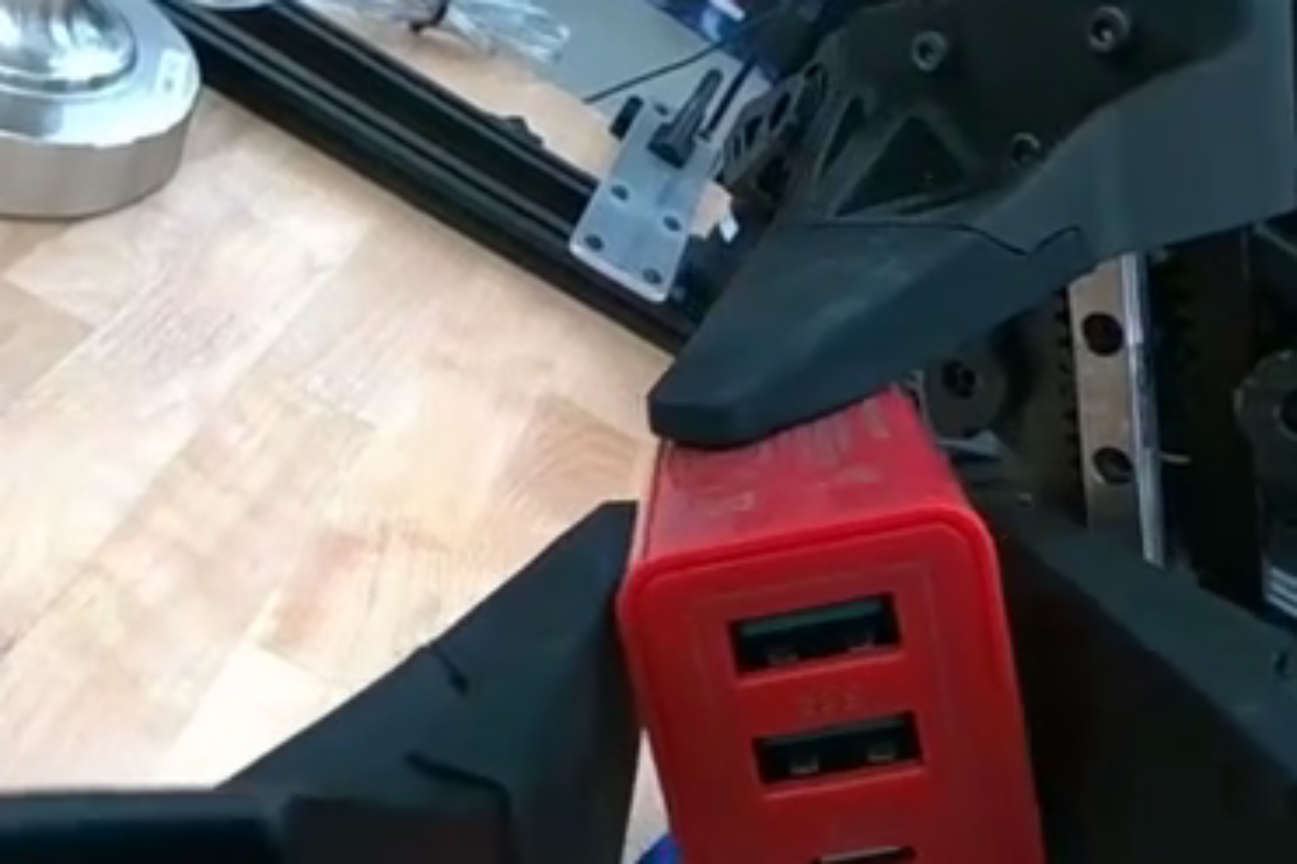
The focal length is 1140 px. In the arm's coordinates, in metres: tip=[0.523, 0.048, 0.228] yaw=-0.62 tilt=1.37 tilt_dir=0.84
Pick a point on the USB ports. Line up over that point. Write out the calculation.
USB ports: pixel (809, 638)
Going straight down, the gripper lands at: (809, 538)
Error right in the image ≈ -0.008 m
Error up in the image ≈ -0.024 m
Image right, in the arm's axes = (cos(yaw), sin(yaw)) = (cos(-0.62), sin(-0.62)) = (0.814, -0.581)
Image up, in the arm's axes = (-sin(yaw), cos(yaw)) = (0.581, 0.814)
Move = error right × image right + error up × image up = -0.008 × (0.814, -0.581) + (-0.024) × (0.581, 0.814) = (-0.020, -0.015) m
Goal = tip + move = (0.523, 0.048) + (-0.020, -0.015) = (0.503, 0.033) m
Length of the move = √((-0.020)² + (-0.015)²) = 0.025 m
Lined up already (within 0.02 m)? 0.025 ≥ 0.02, so no
